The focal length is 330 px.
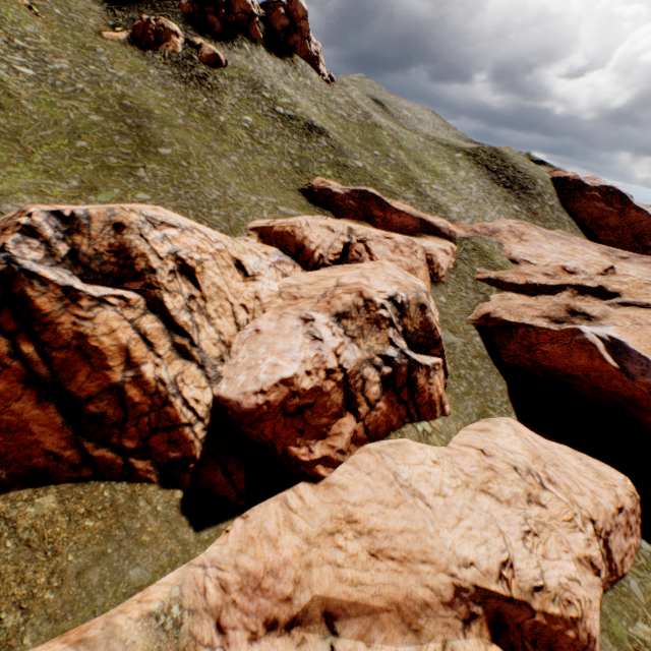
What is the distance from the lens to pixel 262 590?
12328mm

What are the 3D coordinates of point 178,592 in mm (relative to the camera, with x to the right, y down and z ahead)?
(-5235, 9510, 11594)

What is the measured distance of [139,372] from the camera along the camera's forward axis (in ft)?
45.8

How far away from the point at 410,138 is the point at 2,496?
65.1m

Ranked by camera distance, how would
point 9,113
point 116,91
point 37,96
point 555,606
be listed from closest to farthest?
1. point 555,606
2. point 9,113
3. point 37,96
4. point 116,91

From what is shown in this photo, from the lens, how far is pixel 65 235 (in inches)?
575

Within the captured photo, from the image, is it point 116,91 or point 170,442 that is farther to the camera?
point 116,91

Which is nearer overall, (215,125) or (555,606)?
(555,606)

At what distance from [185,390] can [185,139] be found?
27.9 meters

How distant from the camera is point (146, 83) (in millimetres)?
36625

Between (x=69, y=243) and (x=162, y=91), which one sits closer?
(x=69, y=243)

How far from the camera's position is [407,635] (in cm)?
1241

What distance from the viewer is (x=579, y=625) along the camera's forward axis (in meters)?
12.8

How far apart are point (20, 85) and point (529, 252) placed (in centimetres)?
5339

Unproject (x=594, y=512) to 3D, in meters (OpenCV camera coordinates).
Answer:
(14.15, 9.82, 17.12)

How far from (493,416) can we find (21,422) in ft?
85.4

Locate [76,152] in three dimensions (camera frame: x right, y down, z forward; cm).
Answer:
(-1997, -1393, 2614)

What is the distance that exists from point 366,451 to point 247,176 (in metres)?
28.4

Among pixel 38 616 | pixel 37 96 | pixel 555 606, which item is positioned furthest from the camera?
pixel 37 96

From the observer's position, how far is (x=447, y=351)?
26297 mm

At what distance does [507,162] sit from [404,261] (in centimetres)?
4350

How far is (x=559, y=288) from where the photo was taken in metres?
32.2

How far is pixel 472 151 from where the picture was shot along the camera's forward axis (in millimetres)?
58844
